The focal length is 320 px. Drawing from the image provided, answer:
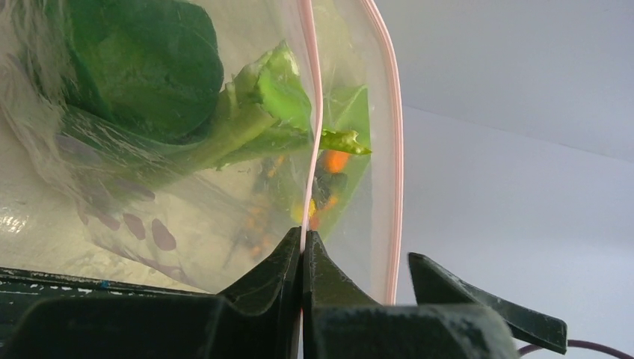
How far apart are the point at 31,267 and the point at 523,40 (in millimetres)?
876

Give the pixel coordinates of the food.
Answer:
[149, 67]

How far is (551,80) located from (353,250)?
24.97 inches

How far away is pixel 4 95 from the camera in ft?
0.88

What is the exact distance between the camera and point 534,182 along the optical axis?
2.839ft

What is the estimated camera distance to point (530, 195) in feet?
2.81

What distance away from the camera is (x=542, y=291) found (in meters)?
0.77

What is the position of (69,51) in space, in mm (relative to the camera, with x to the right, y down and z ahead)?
(-211, -108, 267)

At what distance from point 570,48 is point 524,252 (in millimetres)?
475

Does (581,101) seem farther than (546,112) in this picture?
No

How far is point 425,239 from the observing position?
2.891ft

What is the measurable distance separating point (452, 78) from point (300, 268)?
34.46 inches

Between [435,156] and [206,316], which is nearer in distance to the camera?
[206,316]

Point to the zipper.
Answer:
(318, 90)

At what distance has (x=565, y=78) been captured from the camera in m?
0.70

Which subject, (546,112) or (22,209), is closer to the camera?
(22,209)

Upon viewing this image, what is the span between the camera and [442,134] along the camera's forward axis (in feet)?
3.24

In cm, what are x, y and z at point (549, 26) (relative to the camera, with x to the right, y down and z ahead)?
(43.8, -29.5, 61.1)

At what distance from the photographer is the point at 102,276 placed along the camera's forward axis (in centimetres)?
40.4
